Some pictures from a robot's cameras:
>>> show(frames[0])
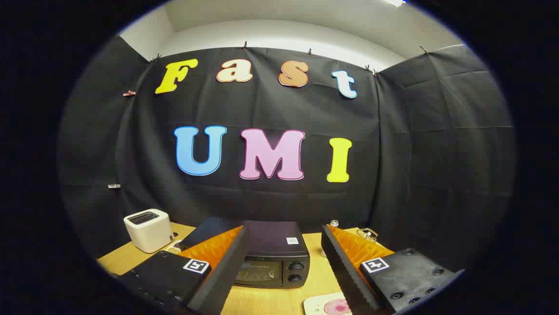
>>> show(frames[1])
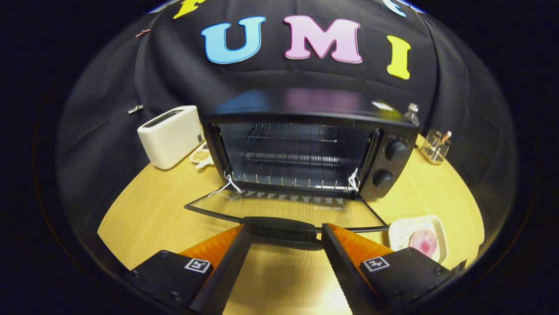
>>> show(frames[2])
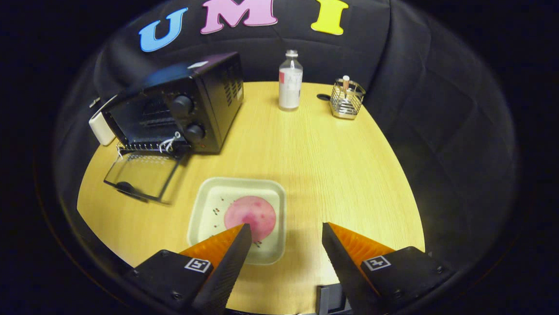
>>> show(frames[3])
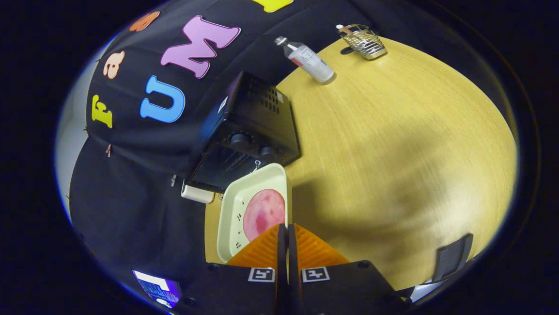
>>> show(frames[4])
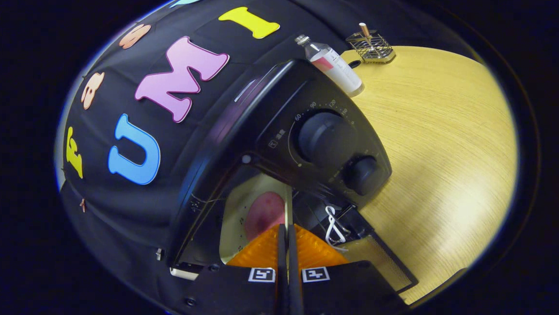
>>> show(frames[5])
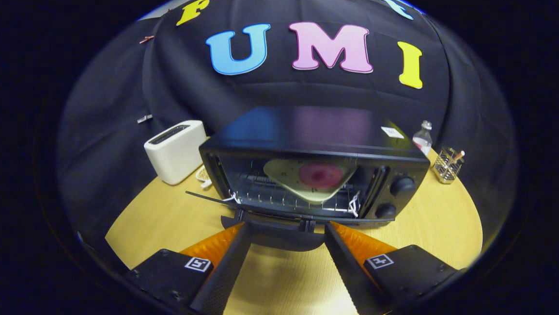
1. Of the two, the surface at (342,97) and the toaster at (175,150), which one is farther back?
The surface at (342,97).
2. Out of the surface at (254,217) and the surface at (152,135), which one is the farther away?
The surface at (152,135).
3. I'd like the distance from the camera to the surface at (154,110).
Roughly 64.5 centimetres.
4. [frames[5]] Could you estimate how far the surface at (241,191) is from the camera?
Roughly 31.6 centimetres.
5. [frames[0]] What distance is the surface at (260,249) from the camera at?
Roughly 30.6 centimetres.
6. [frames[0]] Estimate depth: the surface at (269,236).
Roughly 38.7 centimetres.
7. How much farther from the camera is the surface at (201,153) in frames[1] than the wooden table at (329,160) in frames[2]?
12.8 centimetres.
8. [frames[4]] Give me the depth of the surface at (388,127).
Roughly 21.1 centimetres.
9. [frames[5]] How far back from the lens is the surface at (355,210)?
Roughly 23.1 centimetres.
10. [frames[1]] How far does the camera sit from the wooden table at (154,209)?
Roughly 27.8 centimetres.
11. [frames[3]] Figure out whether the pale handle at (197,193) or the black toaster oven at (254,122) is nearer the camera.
The black toaster oven.
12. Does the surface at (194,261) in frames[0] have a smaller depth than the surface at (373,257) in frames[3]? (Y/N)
Y.
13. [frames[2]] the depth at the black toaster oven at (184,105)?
Roughly 19.9 centimetres.
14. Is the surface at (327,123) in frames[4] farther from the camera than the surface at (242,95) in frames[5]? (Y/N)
N.
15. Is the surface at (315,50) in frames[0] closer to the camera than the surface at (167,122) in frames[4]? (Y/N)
N.
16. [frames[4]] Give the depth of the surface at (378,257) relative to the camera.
Roughly 12.5 centimetres.
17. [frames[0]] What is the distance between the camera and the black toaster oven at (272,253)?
Roughly 29.4 centimetres.
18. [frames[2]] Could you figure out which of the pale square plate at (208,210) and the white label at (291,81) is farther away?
The white label.
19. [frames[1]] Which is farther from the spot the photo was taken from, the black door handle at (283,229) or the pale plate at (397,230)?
The pale plate.
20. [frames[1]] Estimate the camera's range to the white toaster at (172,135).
Roughly 36.4 centimetres.
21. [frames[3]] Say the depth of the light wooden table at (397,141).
Roughly 19.8 centimetres.
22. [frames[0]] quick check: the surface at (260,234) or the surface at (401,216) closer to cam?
The surface at (260,234).
